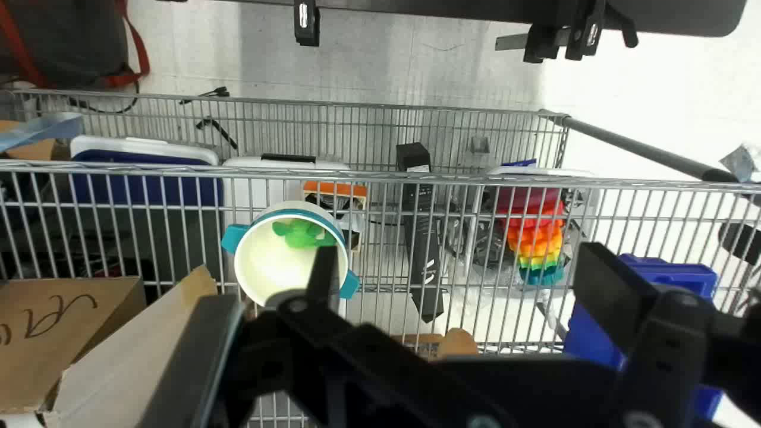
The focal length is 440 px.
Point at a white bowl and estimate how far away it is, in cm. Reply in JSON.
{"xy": [265, 268], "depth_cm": 51.9}
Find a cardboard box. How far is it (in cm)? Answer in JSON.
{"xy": [53, 339], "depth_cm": 43.1}
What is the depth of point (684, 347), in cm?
9.0
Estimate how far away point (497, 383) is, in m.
0.09
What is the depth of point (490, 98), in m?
1.24
